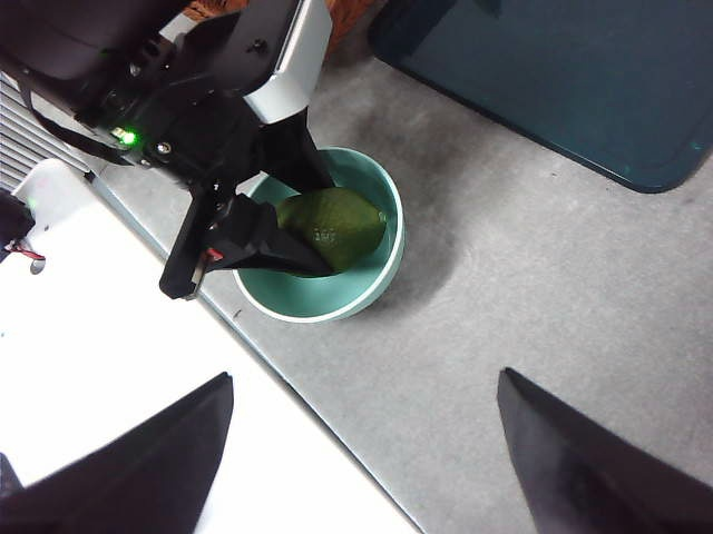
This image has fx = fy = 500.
[request] Fingertips to the teal bowl at (287,297), what's the distance? Tell me briefly.
[reply] Around 224mm, I'd say.
